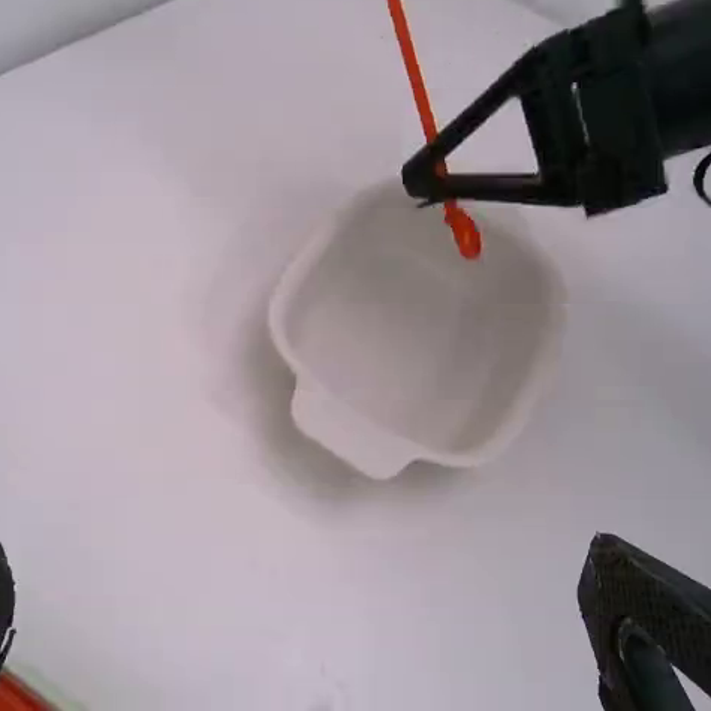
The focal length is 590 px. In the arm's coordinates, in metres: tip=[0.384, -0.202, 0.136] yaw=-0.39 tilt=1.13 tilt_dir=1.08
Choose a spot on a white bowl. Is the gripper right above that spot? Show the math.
White bowl: pixel (418, 348)
Where the gripper would land: (209, 708)
Gap right in the image ≈ 0.108 m
Gap up in the image ≈ 0.190 m
Image right, in the arm's axes = (cos(yaw), sin(yaw)) = (cos(-0.39), sin(-0.39)) = (0.925, -0.380)
Image up, in the arm's axes = (-sin(yaw), cos(yaw)) = (0.380, 0.925)
Move = gap right · image right + gap up · image up = 0.108 · (0.925, -0.380) + 0.190 · (0.380, 0.925) = (0.172, 0.135) m
Goal = tip + move = (0.384, -0.202) + (0.172, 0.135) = (0.556, -0.067) m
Distance to move = √(0.172² + 0.135²) = 0.219 m
Lined up (within 0.02 m)? 0.219 ≥ 0.02, so no
